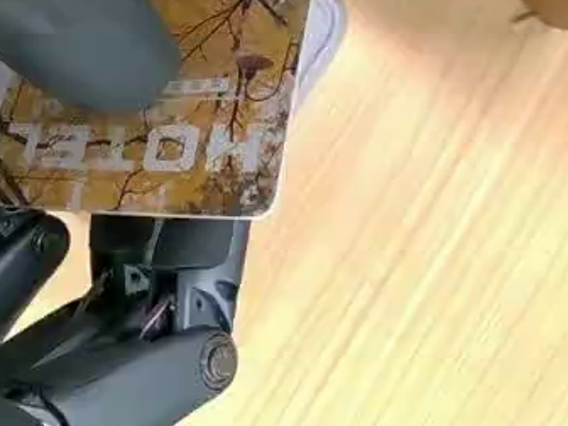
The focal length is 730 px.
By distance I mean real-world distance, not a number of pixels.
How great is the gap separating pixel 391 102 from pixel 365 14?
0.104 feet

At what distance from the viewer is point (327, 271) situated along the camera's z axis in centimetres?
26.2

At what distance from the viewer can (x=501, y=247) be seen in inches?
11.82

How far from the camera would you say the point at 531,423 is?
33.4 cm

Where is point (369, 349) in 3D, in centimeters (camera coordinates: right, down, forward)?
(3.0, 5.0, 28.0)

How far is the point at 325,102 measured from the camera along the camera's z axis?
0.808 feet

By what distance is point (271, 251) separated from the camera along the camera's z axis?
24.9 centimetres

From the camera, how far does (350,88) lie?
25.0 centimetres

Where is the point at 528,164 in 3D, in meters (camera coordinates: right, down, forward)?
(0.091, -0.019, 0.297)

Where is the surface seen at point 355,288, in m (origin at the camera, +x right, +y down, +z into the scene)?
(0.024, 0.027, 0.270)

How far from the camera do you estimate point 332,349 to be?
271mm

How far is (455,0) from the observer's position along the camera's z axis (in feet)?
0.863

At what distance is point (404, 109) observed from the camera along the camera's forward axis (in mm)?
263

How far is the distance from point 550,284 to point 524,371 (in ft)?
0.123
